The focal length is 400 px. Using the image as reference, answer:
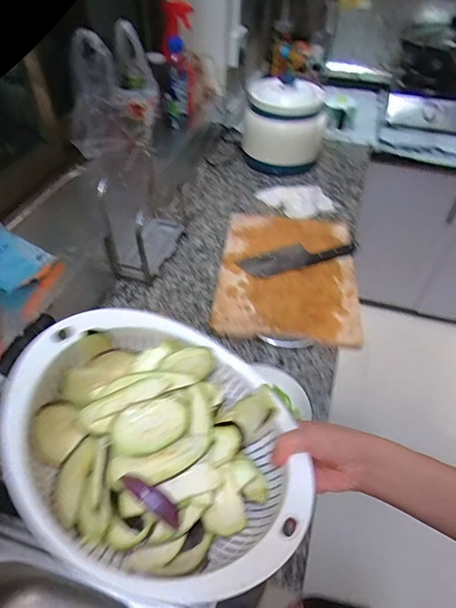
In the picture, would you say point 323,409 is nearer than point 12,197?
Yes

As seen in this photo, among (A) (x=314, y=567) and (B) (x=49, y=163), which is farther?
(A) (x=314, y=567)

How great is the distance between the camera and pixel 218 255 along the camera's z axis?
0.921 metres

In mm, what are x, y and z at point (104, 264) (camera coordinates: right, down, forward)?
(-259, -82, 849)

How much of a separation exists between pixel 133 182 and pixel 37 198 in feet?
0.677

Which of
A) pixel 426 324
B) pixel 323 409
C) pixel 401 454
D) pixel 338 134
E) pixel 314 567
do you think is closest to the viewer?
pixel 401 454

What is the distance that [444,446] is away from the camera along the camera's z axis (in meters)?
1.476

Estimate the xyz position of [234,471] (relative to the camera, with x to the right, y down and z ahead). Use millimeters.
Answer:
(6, 156, 378)

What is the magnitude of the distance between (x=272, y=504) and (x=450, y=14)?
1659 mm

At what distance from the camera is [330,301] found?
2.658 ft

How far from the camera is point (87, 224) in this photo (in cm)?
83.3

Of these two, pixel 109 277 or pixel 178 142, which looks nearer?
pixel 109 277

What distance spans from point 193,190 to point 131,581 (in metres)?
0.961

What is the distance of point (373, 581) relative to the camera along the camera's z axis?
105.3 cm

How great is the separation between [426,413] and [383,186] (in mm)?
859

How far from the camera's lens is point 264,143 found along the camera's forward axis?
1.152m

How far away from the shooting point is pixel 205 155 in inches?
46.80

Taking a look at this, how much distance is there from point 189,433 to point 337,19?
1.722 metres

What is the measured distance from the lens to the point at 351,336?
75.0 centimetres

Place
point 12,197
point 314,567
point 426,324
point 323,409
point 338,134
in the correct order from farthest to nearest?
point 426,324 → point 338,134 → point 314,567 → point 12,197 → point 323,409

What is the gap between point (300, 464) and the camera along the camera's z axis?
36.5 centimetres

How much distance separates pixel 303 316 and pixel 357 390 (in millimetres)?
900

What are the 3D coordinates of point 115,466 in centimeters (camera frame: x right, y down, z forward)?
(-10.2, 14.7, 36.5)
